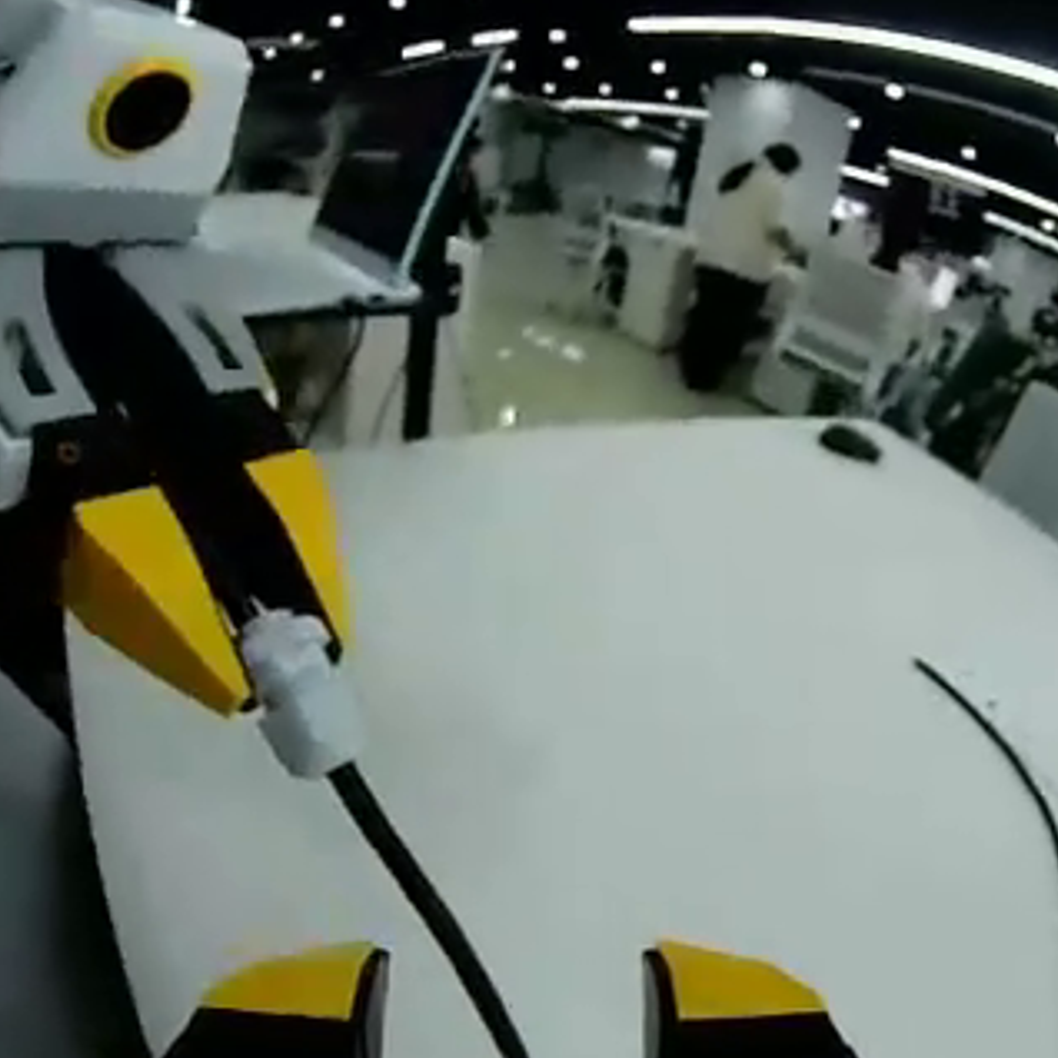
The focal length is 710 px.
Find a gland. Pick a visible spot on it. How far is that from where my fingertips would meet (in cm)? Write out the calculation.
Where the fingertips would meet: pixel (507, 934), depth ~ 12.5 cm
Gland: pixel (294, 693), depth ~ 12.4 cm
Ahead = object depth - fingertip depth = 12.4 - 12.5 = -0.1 cm
Right of the fingertips ~ -3.9 cm
Down from the fingertips ~ -4.7 cm
Total distance = sqrt(ahead**2 + right**2 + down**2) = sqrt((-0.1)**2 + (-3.9)**2 + (-4.7)**2) = 6.1 cm
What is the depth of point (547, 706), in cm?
40.5
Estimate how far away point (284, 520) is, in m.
0.143
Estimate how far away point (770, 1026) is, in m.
0.075
